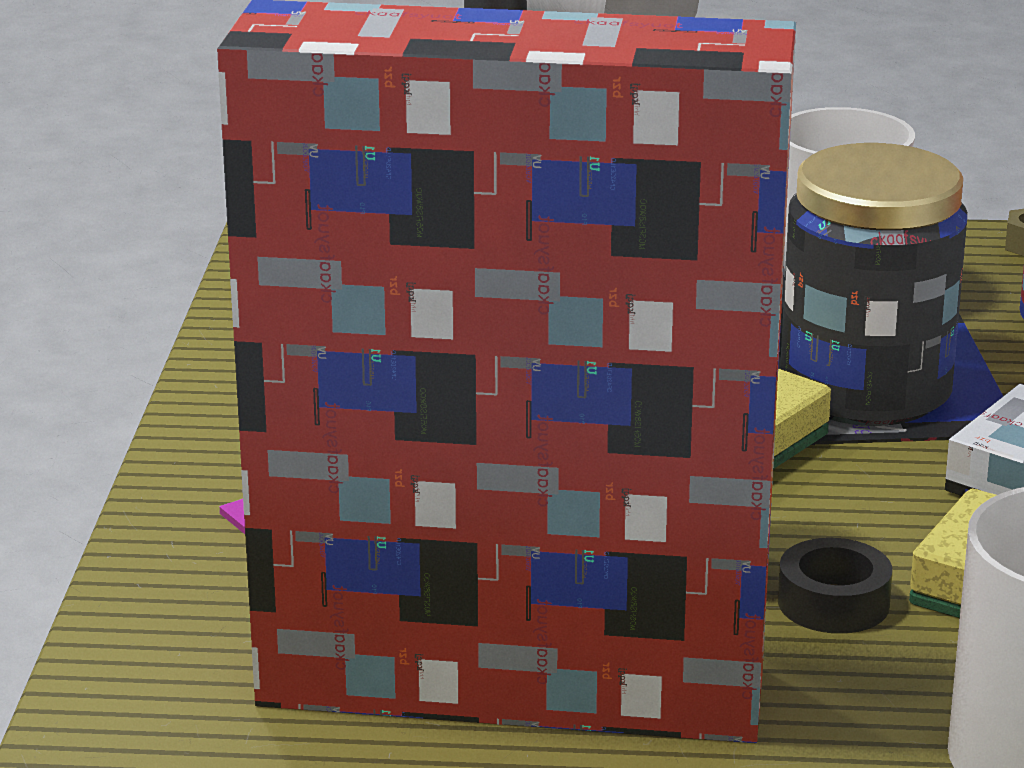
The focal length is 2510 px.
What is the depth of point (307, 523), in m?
0.982
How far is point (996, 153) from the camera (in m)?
3.370
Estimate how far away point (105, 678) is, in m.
1.044
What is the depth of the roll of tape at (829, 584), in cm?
106.3
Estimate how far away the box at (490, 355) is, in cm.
101.5
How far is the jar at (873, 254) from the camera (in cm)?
124.6
